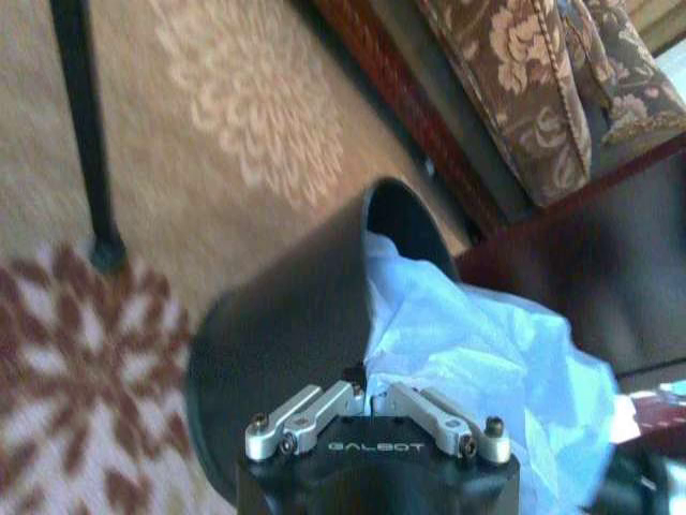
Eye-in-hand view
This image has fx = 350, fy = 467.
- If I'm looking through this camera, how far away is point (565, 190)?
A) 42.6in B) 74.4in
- A
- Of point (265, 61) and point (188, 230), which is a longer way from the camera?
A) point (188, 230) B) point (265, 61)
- B
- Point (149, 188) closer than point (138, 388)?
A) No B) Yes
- A
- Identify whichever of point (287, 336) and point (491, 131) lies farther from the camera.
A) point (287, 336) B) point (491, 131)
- B
